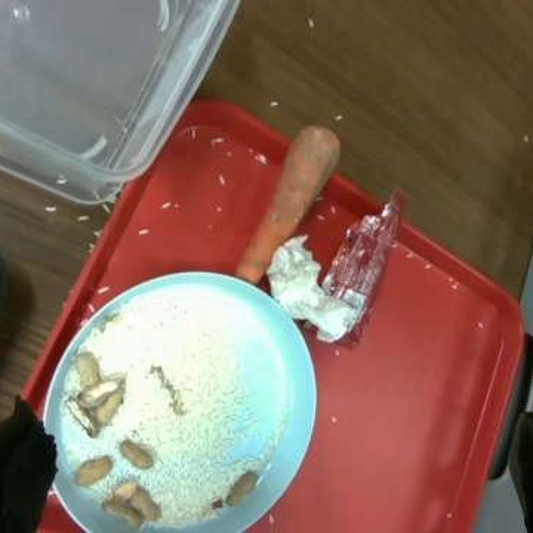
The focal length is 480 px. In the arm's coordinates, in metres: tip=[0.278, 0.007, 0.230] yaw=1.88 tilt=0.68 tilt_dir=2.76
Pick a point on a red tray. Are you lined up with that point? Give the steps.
Red tray: pixel (415, 390)
Where the gripper would land if it went straight down: (110, 335)
Offset right in the image ≈ 0.264 m
Offset up in the image ≈ -0.058 m
Image right, in the arm's axes = (cos(yaw), sin(yaw)) = (cos(1.88), sin(1.88)) = (-0.304, 0.953)
Image up, in the arm's axes = (-sin(yaw), cos(yaw)) = (-0.953, -0.304)
Move = offset right · image right + offset up · image up = 0.264 · (-0.304, 0.953) + (-0.058) · (-0.953, -0.304) = (-0.025, 0.269) m
New position = tip + move = (0.278, 0.007) + (-0.025, 0.269) = (0.253, 0.276) m
Length of the move = √((-0.025)² + 0.269²) = 0.270 m
Lined up (within 0.02 m)? 0.270 ≥ 0.02, so no
